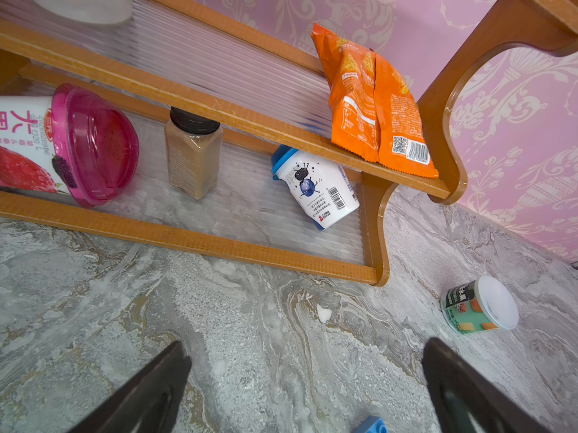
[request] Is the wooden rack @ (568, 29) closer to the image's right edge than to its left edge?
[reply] yes
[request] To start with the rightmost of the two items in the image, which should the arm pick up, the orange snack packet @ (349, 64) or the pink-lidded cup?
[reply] the orange snack packet
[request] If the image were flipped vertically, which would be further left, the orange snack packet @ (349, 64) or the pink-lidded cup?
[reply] the pink-lidded cup
